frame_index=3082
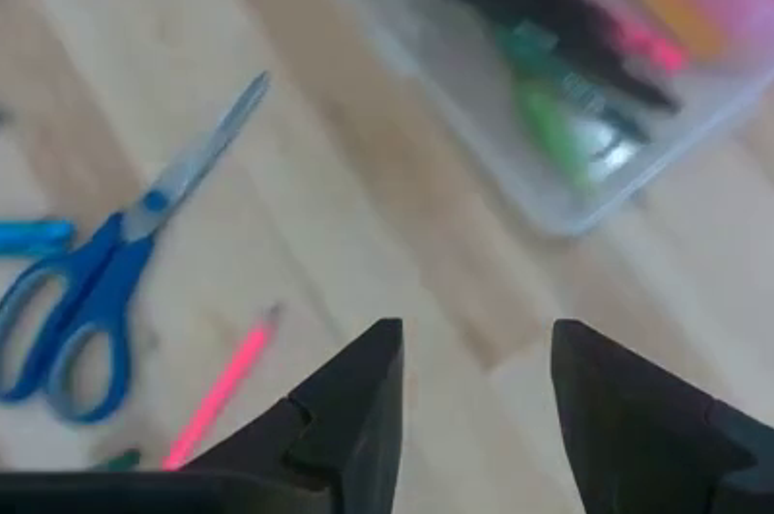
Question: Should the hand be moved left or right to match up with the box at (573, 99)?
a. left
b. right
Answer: b

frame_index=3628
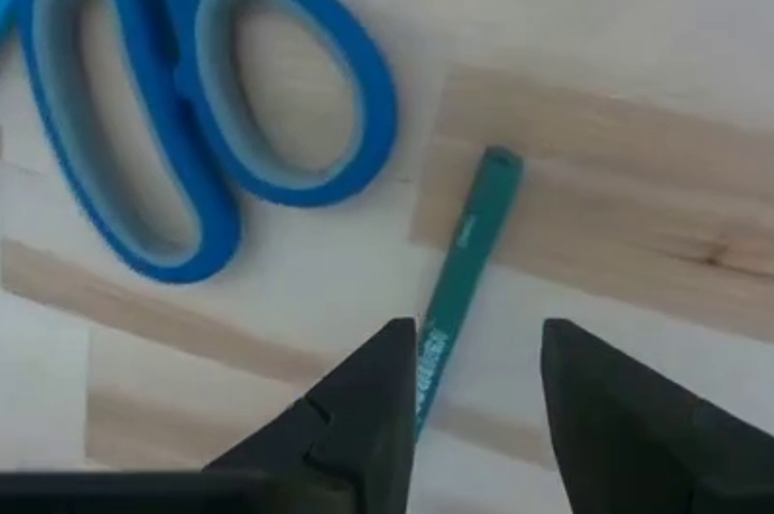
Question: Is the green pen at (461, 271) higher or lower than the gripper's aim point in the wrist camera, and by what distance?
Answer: up by 0.4 centimeters

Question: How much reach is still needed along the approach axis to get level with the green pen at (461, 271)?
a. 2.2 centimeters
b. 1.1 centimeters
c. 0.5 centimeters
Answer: a

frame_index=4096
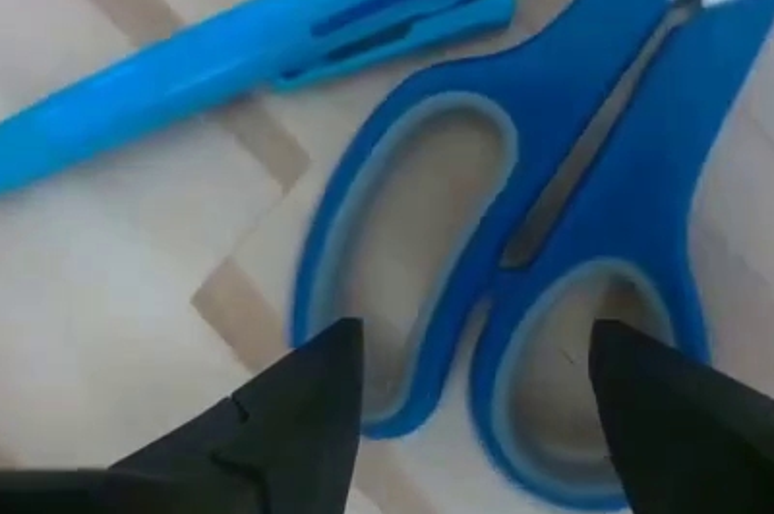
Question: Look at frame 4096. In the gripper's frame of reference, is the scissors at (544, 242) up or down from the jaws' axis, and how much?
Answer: up by 1.9 centimeters

